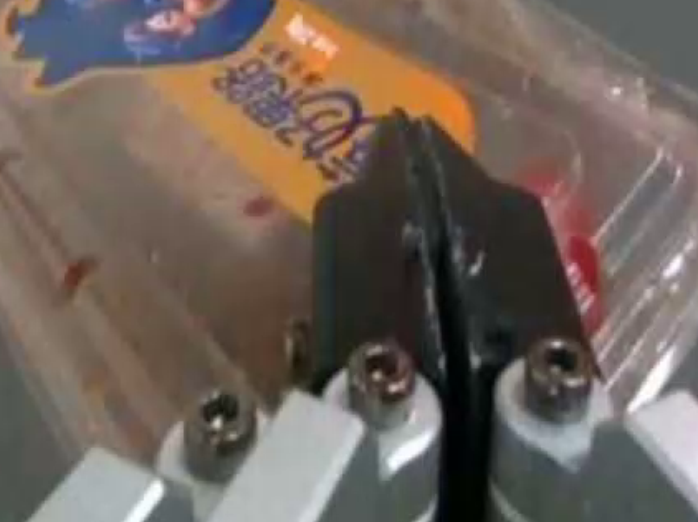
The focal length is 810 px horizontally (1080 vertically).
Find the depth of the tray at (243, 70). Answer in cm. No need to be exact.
22 cm.
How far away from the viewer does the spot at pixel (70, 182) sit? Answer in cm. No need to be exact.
20 cm.
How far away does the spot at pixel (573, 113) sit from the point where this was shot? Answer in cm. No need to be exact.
20 cm.
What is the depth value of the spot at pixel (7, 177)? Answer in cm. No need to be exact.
20 cm.
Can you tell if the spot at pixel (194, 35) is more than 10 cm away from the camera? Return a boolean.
True
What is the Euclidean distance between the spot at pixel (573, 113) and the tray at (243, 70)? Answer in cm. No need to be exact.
9 cm.
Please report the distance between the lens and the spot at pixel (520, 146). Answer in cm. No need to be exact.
20 cm.
